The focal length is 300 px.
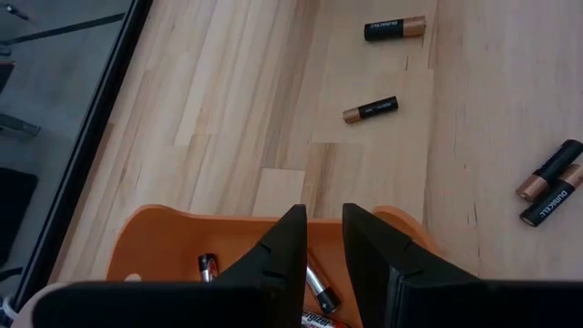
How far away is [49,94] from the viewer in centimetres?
227.1

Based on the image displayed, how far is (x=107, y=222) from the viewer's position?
1.070ft

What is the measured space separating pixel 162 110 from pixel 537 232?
36.3 centimetres

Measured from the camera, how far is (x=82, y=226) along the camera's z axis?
13.46 inches

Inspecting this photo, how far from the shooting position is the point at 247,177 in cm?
27.0

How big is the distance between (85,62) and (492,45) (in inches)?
107.14

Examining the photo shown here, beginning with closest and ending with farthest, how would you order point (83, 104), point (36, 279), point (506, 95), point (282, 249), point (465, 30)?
point (282, 249) → point (506, 95) → point (465, 30) → point (36, 279) → point (83, 104)

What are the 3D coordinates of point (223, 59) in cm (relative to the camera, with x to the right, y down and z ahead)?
(-7.9, -12.1, 33.2)

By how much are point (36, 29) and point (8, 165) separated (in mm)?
1447

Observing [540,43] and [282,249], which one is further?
[540,43]

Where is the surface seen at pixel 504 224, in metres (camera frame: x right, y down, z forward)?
(0.131, 0.036, 0.181)

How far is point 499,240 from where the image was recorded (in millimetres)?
180

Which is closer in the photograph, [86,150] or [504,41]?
[504,41]

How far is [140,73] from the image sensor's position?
1.277ft

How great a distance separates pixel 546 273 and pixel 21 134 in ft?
10.02

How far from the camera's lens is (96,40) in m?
2.24

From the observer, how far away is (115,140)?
0.37 meters

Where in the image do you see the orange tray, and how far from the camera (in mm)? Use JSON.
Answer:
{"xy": [164, 238], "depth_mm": 220}
